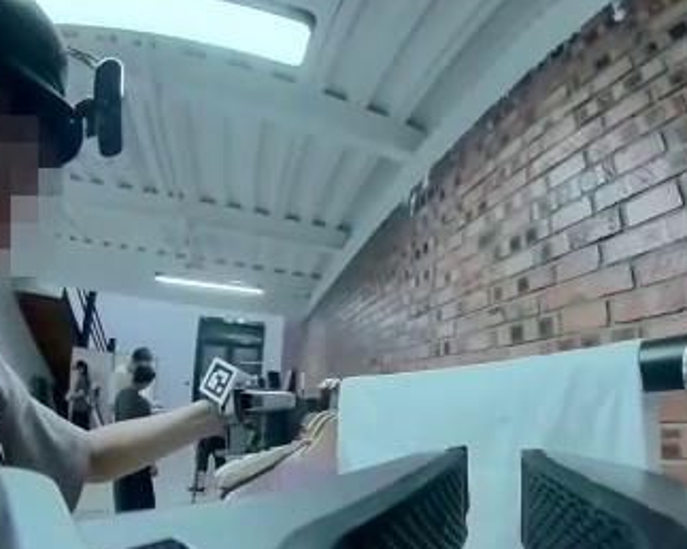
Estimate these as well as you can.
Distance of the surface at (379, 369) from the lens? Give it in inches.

63.6 inches.

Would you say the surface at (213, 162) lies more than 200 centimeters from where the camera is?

Yep.

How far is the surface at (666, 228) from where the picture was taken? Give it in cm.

34.9 centimeters.

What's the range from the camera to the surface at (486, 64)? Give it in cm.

126.0 centimeters.

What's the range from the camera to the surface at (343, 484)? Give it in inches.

3.3 inches.

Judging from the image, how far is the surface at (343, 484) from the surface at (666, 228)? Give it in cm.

60.8 centimeters.

